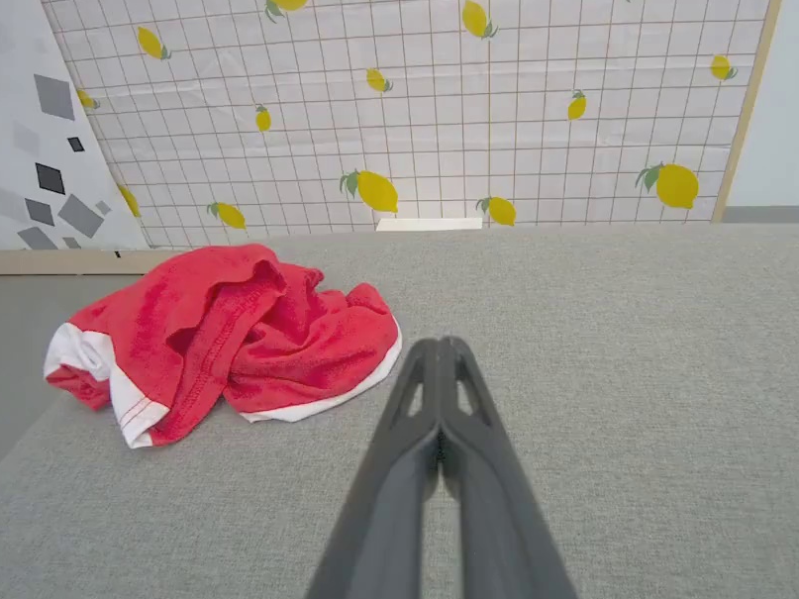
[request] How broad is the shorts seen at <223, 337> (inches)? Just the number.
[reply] 4.4
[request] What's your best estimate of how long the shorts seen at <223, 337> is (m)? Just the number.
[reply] 0.233
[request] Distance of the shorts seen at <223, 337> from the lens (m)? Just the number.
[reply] 0.296
